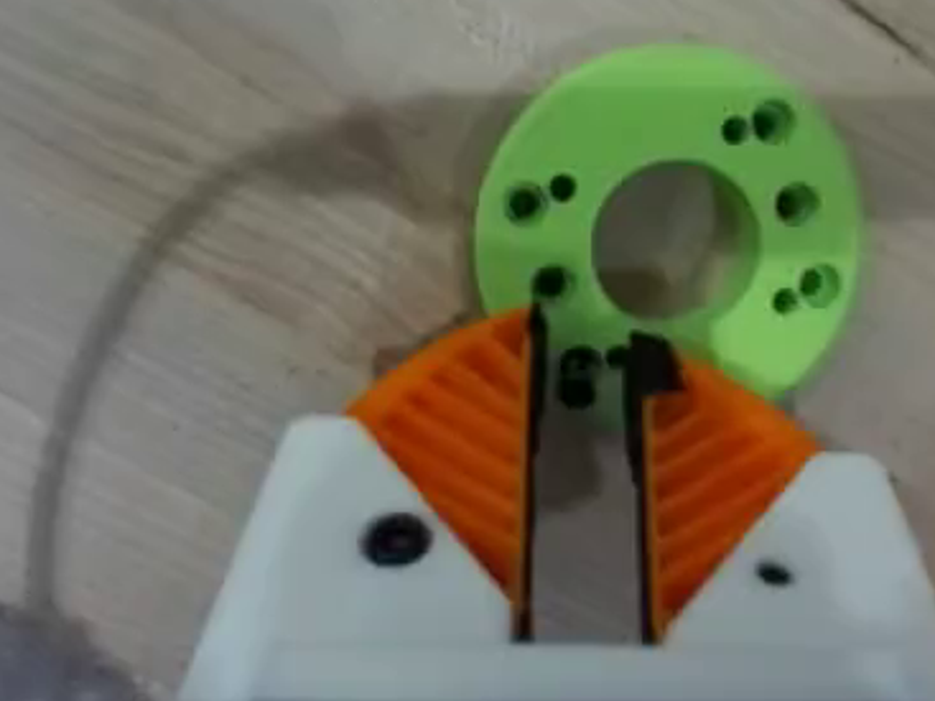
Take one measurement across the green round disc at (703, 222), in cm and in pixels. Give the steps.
True span: about 8.6 cm
Edge pixels: (475, 247), (860, 205)
Apparent span = sqrt((860 - 475)^2 + (247 - 205)^2) = 387 px
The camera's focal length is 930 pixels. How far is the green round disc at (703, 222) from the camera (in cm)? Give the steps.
Depth = focal length * true span / apparent span = 930 * 8.6 / 387 = 20.7 cm
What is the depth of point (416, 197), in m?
0.217
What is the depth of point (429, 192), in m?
0.217
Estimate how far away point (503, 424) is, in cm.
16.8
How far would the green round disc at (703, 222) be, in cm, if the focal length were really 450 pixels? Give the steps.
Depth = focal length * true span / apparent span = 450 * 8.6 / 387 = 10.0 cm
